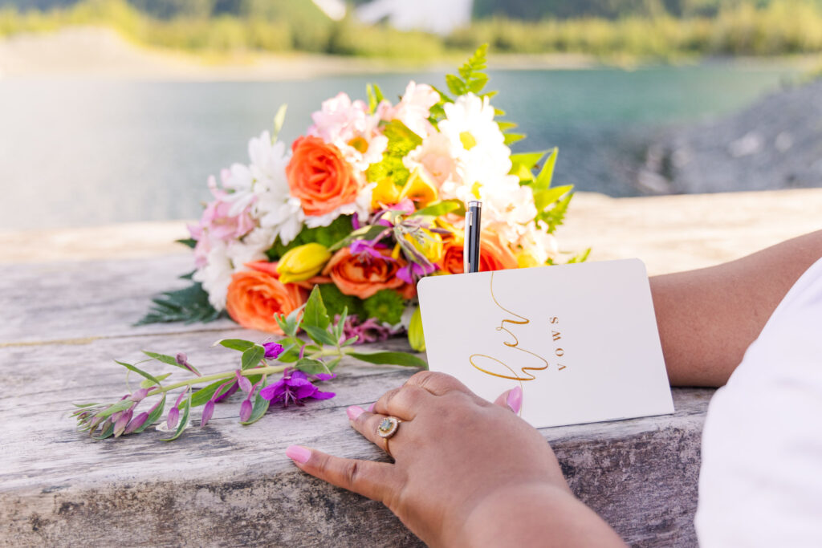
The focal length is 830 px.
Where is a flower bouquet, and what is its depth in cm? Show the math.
Location: (343, 244)
Endpoints: (80, 429), (512, 125)
Span in the image = √((512 - 80)² + (429 - 125)²) = 528 px
Physical span ≈ 36.8 cm
Distance from the camera = focal length × physical span / span in the image = 830 × 36.8 / 528 = 57.8 cm
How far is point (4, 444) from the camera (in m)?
0.455
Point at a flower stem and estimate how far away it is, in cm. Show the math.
Location: (218, 377)
Endpoints: (146, 395), (286, 366)
Span in the image = √((286 - 146)² + (395 - 366)²) = 143 px
Physical span ≈ 8.6 cm
Distance from the camera = focal length × physical span / span in the image = 830 × 8.6 / 143 = 49.9 cm
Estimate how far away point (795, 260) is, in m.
0.532
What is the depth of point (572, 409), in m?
0.478
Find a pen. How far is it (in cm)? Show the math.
Location: (472, 237)
Endpoints: (469, 272), (474, 200)
Span in the image = √((474 - 469)² + (272 - 200)²) = 72 px
Physical span ≈ 4.3 cm
Distance from the camera = focal length × physical span / span in the image = 830 × 4.3 / 72 = 49.6 cm
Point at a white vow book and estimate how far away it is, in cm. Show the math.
Location: (551, 340)
Endpoints: (422, 313), (664, 365)
Span in the image = √((664 - 422)² + (365 - 313)²) = 248 px
Physical span ≈ 14.7 cm
Distance from the camera = focal length × physical span / span in the image = 830 × 14.7 / 248 = 49.2 cm
